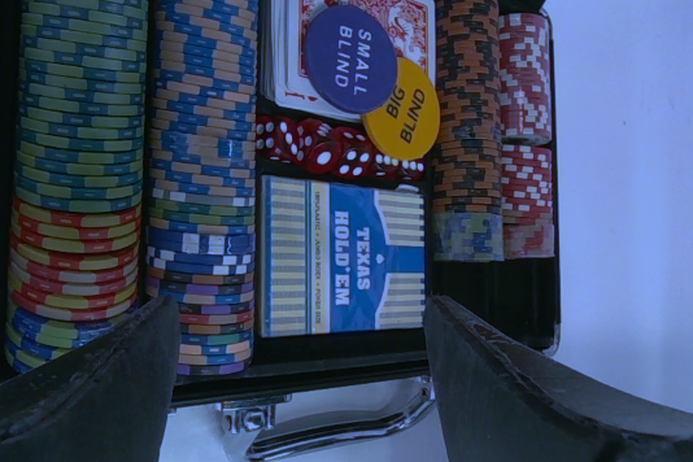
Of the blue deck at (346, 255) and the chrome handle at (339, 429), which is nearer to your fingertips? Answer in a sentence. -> The blue deck is the nearer one.
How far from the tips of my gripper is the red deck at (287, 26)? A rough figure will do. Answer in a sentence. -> It measures 0.14 m.
